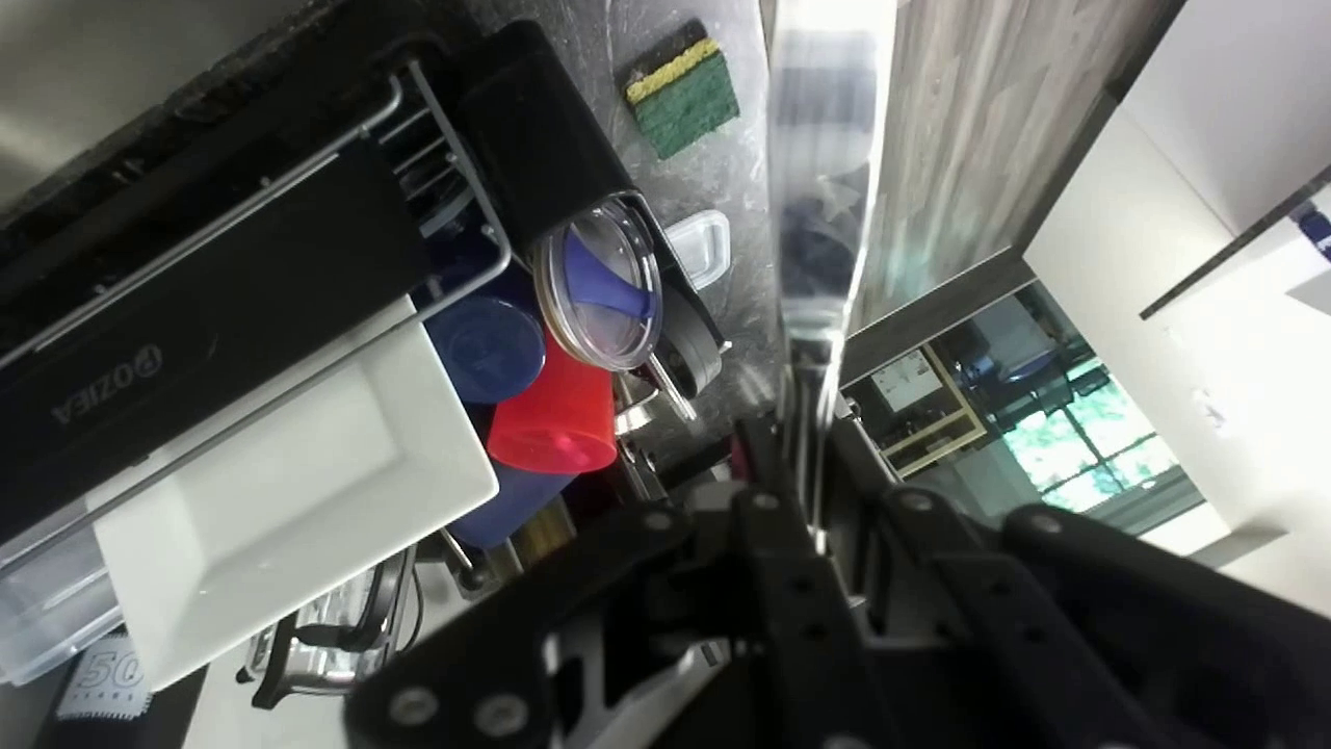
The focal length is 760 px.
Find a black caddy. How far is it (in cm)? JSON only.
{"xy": [542, 124], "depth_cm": 34.8}
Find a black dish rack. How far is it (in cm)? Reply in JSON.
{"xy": [290, 272], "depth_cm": 34.9}
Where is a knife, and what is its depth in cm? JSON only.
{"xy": [819, 240], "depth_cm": 14.9}
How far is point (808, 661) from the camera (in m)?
0.08
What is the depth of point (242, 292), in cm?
35.2
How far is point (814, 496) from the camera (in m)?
0.16
